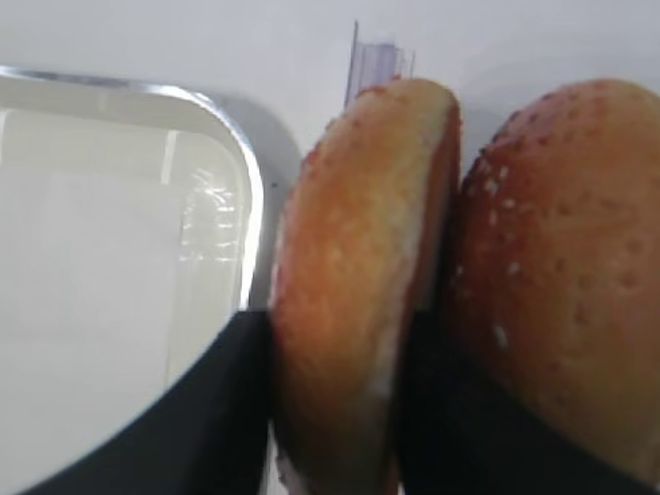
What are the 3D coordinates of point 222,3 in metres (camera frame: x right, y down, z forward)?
(-0.033, -0.075, 0.199)

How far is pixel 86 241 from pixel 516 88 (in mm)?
140

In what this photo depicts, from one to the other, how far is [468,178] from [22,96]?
0.142 m

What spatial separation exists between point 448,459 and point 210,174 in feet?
0.466

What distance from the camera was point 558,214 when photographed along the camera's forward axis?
0.105m

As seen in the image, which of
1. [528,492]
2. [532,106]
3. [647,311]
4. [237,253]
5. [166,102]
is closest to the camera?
[528,492]

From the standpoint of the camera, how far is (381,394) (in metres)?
0.097

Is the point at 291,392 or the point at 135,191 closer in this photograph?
the point at 291,392

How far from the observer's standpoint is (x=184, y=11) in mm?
201

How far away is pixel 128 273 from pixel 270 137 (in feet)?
0.205

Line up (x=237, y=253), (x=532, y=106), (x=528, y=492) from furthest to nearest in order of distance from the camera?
(x=237, y=253), (x=532, y=106), (x=528, y=492)

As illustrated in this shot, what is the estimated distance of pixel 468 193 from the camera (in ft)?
0.431

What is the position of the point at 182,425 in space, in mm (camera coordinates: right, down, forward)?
(-18, 22, 81)

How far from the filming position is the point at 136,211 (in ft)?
0.679

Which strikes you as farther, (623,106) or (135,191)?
(135,191)

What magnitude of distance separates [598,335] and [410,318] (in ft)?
0.090

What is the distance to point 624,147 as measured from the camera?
105 millimetres

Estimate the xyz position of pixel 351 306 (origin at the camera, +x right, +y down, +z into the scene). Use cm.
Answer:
(0.3, 0.8, 9.5)

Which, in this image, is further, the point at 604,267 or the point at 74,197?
the point at 74,197

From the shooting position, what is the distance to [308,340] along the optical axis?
0.099 metres

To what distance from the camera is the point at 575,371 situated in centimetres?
9.9

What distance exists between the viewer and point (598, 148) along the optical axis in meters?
0.107
